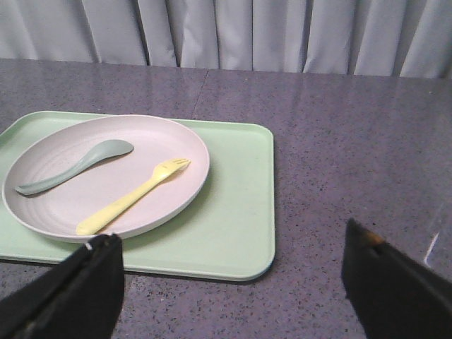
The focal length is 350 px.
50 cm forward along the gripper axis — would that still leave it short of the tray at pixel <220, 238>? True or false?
False.
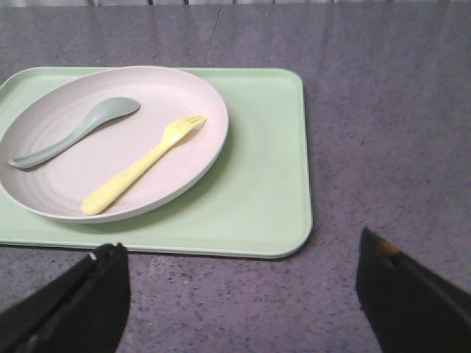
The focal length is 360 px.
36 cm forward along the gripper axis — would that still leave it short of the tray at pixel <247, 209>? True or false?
False.
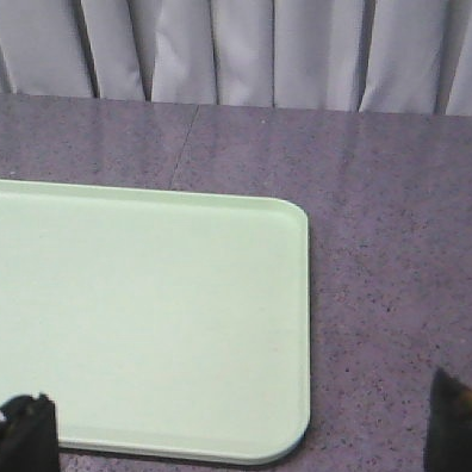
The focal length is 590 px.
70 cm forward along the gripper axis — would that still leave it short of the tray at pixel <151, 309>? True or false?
False.
